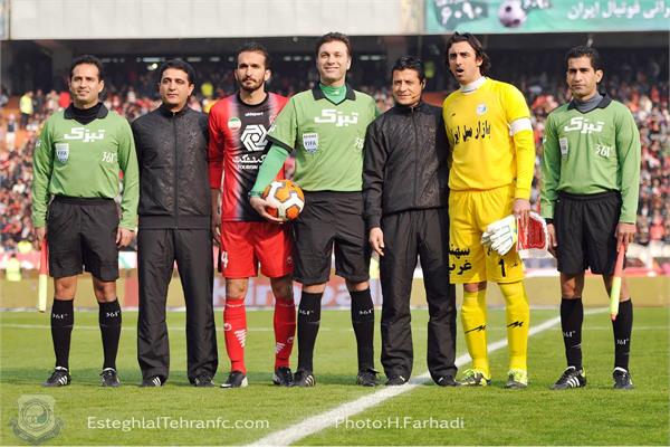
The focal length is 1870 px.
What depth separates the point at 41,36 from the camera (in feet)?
184

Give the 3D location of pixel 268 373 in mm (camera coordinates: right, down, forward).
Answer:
(-572, 1293, 16079)

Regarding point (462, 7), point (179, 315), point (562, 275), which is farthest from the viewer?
point (462, 7)

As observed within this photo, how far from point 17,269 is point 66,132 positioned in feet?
85.7

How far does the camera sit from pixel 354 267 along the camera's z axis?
13513 mm

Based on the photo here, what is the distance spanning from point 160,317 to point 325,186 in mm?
1700

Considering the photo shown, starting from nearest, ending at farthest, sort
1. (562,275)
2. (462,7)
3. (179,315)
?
(562,275) < (179,315) < (462,7)

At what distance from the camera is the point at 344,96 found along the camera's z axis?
13595 millimetres

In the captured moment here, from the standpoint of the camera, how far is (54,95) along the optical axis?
5691cm

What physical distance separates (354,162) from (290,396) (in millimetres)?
1969

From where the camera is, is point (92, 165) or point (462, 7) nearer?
point (92, 165)

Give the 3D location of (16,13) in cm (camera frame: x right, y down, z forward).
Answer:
(-953, -626, 5583)

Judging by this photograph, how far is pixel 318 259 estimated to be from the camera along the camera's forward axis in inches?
529

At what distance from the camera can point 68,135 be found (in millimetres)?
13770

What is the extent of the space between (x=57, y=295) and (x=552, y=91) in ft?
143

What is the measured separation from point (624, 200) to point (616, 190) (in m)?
0.15

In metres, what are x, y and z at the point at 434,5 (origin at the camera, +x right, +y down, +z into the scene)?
(2.83, -6.19, 52.93)

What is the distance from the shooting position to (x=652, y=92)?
182ft

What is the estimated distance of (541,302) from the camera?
3589 cm

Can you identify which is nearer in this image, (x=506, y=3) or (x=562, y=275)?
(x=562, y=275)

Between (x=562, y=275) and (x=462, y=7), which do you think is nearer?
(x=562, y=275)

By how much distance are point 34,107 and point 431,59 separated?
1277cm

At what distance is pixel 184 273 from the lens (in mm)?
14052
